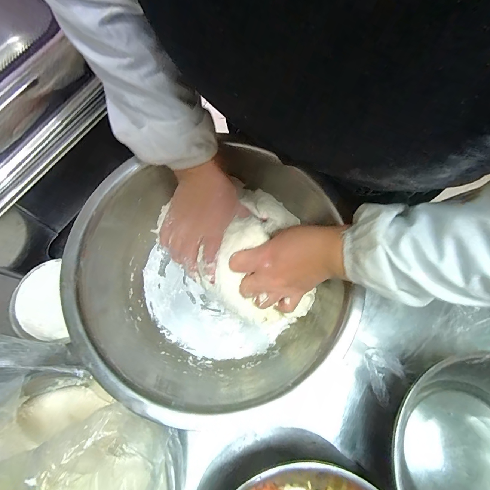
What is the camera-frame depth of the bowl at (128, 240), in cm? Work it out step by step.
Edges: (60, 292), (363, 292)
True size parallel to the image plane ≈ 41.8 cm
Apparent size = 363 - 60 = 303 px
Focal length ≈ 280 px
Depth = focal length · true size / apparent size = 280 · 41.8 / 303 = 38.6 cm
